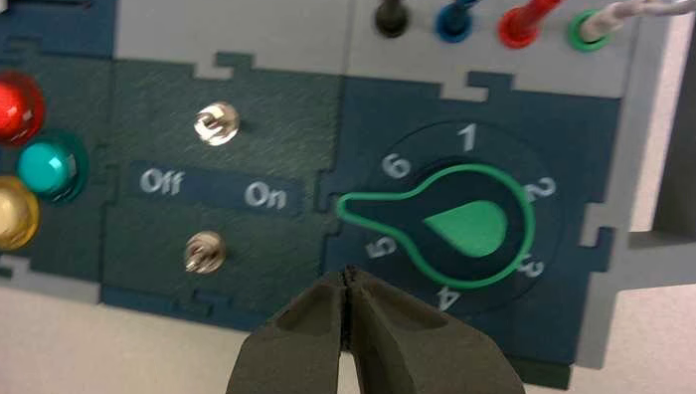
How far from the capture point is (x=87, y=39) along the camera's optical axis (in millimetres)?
174

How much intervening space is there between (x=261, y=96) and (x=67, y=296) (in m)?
0.128

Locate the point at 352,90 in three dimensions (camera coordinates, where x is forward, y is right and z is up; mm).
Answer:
(165, 1, 41)

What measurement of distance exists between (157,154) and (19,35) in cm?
8.4

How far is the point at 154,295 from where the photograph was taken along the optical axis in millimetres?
179

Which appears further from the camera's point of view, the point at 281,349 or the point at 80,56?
the point at 80,56

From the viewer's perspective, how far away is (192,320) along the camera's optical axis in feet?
0.585

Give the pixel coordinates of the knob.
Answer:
(467,226)

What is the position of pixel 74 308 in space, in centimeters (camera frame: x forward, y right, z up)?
(28.0, -19.2, -7.8)

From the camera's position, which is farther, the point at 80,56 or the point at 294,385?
the point at 80,56

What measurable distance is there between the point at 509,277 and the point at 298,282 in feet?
0.266

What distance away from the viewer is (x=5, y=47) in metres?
0.178

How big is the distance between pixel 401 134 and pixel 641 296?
7.06 inches

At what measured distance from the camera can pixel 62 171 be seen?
0.171 m

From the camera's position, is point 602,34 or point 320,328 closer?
point 320,328

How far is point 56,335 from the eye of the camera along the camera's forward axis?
0.283 metres

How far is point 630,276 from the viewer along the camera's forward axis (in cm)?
15.8

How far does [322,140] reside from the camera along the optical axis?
0.167 meters
